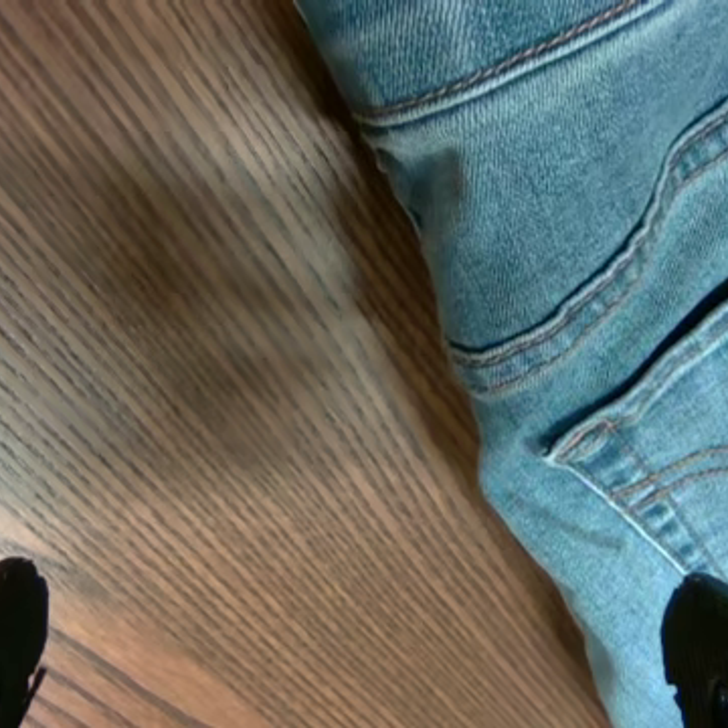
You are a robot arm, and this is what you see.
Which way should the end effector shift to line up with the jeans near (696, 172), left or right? right
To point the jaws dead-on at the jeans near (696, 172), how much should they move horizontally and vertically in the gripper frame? right: 0.074 m, up: 0.048 m
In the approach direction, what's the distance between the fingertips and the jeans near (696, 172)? approx. 0.075 m
